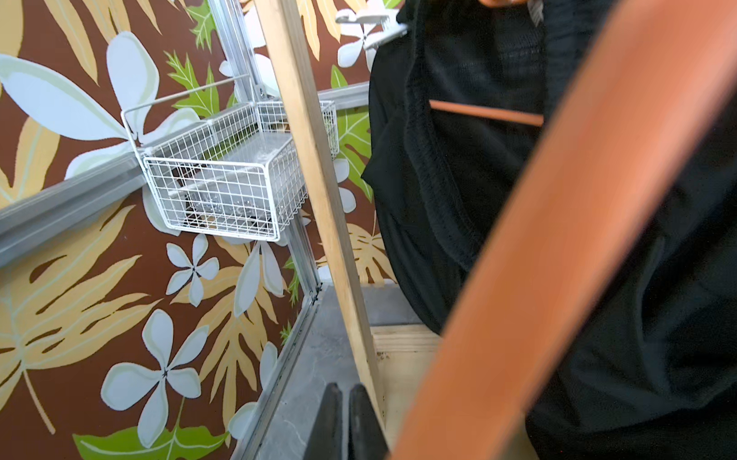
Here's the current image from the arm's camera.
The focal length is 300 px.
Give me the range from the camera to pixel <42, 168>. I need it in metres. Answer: around 0.245 m
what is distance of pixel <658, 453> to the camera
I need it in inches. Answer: around 8.5 in
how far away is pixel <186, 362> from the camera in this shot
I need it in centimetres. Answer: around 39.7 cm
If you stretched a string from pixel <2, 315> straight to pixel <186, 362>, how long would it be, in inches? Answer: around 8.4 in
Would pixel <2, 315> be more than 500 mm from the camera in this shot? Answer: no
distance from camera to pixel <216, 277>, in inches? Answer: around 18.0 in
